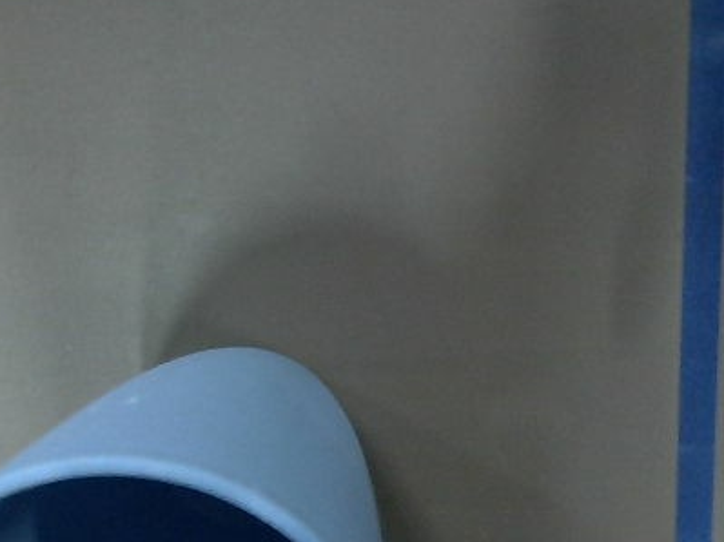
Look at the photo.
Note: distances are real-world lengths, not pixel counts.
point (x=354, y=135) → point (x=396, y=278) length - 4 cm
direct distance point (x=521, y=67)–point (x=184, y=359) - 11 cm
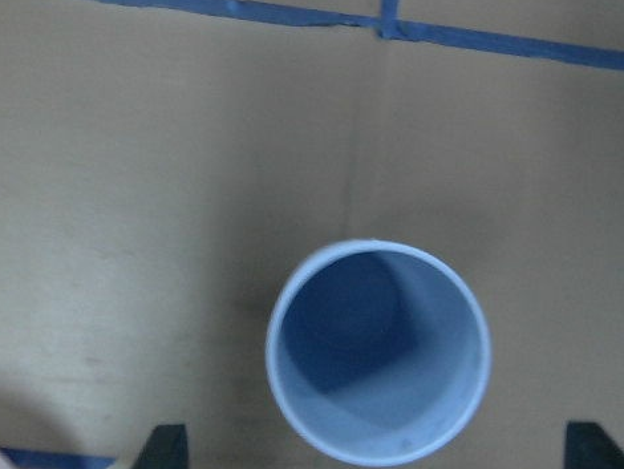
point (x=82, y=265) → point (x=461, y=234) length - 19 cm
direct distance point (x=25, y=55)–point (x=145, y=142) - 7 cm
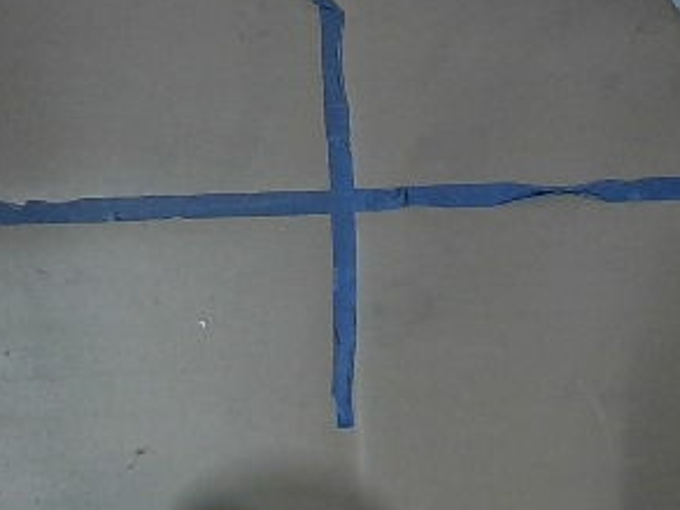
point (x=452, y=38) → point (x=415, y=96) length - 3 cm
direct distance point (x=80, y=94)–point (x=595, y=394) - 25 cm
